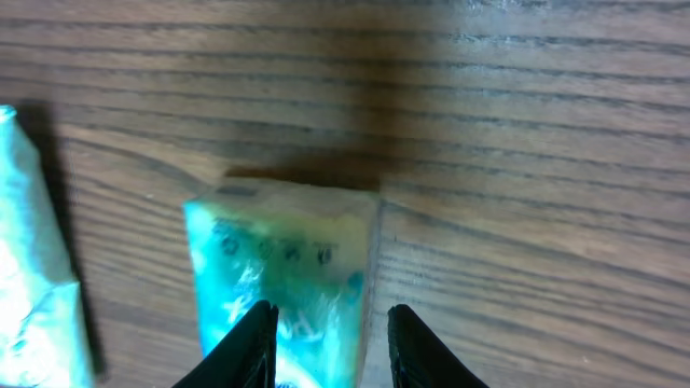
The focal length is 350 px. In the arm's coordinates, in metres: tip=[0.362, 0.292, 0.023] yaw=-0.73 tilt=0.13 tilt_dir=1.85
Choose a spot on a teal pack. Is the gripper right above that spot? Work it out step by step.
Teal pack: pixel (284, 235)
Going straight down, the gripper lands at: (341, 320)
Gap right in the image ≈ -0.013 m
Gap up in the image ≈ 0.026 m
Image right, in the arm's axes = (cos(yaw), sin(yaw)) = (cos(-0.73), sin(-0.73)) = (0.745, -0.667)
Image up, in the arm's axes = (-sin(yaw), cos(yaw)) = (0.667, 0.745)
Move = gap right × image right + gap up × image up = -0.013 × (0.745, -0.667) + 0.026 × (0.667, 0.745) = (0.008, 0.028) m
New position = tip + move = (0.362, 0.292) + (0.008, 0.028) = (0.370, 0.320) m
Distance to move = √(0.008² + 0.028²) = 0.029 m
Lined up (within 0.02 m)? 0.029 ≥ 0.02, so no
